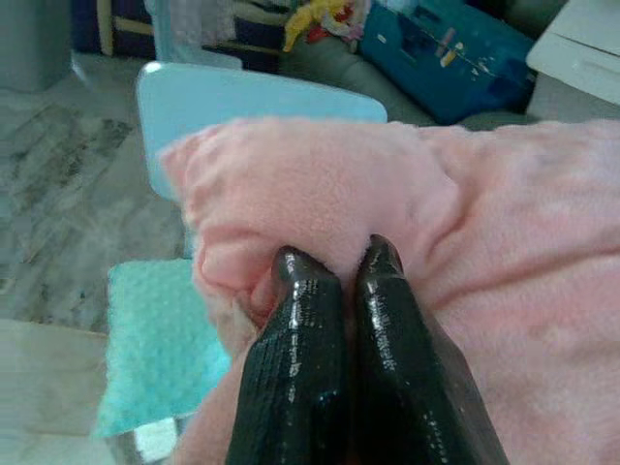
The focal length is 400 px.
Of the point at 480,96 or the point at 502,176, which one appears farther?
the point at 480,96

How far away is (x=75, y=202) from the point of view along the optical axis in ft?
3.776

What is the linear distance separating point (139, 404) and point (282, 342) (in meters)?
0.502

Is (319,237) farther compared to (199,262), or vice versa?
(199,262)

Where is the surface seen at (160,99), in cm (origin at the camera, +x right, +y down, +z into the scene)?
(-20.2, -17.1, 51.3)

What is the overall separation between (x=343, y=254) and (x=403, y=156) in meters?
0.054

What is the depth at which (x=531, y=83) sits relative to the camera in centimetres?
107.2

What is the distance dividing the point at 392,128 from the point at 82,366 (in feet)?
3.091

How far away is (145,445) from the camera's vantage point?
1.585 feet

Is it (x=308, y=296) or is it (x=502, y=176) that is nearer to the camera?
(x=308, y=296)

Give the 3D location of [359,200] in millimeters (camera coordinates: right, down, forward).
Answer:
(11, -7, 97)

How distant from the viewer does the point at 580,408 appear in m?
0.081

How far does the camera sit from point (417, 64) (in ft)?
4.000

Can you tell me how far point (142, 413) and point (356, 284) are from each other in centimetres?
49.6

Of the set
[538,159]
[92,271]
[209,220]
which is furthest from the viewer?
[92,271]

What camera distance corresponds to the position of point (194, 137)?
0.160 meters

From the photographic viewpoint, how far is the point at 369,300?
71 millimetres

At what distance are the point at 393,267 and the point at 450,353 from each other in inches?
0.85

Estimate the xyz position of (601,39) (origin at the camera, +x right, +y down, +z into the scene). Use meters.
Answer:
(0.657, -0.438, 0.907)

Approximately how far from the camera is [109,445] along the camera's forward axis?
760 mm

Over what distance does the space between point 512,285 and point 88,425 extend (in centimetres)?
91.8

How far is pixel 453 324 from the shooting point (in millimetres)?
97

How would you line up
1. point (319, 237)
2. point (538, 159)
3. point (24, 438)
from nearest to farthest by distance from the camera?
point (319, 237), point (538, 159), point (24, 438)
